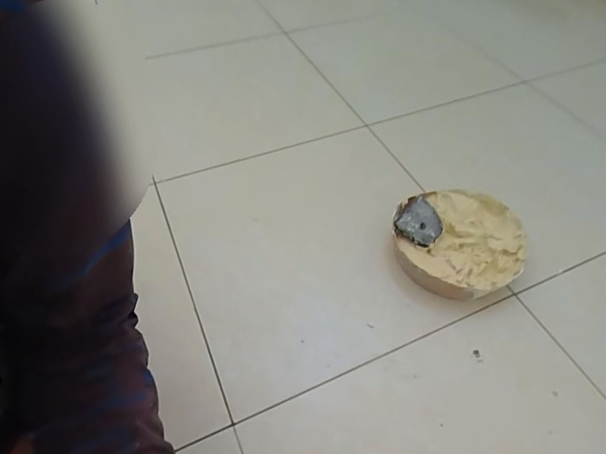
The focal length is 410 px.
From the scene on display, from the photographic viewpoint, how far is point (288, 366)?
0.491m

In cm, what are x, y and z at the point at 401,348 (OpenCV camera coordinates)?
(12.2, 15.2, 51.2)

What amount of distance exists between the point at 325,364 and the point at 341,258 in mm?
167

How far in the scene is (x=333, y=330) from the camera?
528 mm

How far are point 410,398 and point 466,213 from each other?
293 millimetres

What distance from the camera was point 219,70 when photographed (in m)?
1.071

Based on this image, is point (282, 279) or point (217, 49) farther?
point (217, 49)

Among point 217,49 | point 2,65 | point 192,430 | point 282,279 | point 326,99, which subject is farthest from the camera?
point 217,49

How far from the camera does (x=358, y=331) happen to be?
1.730ft

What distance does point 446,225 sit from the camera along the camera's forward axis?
61.6 cm

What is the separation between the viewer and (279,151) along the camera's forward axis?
760mm

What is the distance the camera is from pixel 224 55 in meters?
1.036

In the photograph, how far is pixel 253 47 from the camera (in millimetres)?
963

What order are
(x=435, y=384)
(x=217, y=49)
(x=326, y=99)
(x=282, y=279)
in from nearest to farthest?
(x=435, y=384), (x=282, y=279), (x=326, y=99), (x=217, y=49)

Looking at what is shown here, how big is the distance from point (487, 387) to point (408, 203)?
10.27 inches

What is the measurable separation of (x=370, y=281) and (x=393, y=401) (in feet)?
0.533

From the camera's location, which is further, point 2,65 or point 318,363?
point 318,363

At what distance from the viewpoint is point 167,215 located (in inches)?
24.87

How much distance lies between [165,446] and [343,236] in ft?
1.330

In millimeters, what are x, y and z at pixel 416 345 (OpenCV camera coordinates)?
(142, 148, 516)

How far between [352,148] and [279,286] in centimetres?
32.3

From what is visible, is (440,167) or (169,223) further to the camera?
(440,167)

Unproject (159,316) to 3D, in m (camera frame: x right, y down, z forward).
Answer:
(-0.182, 0.114, 0.523)
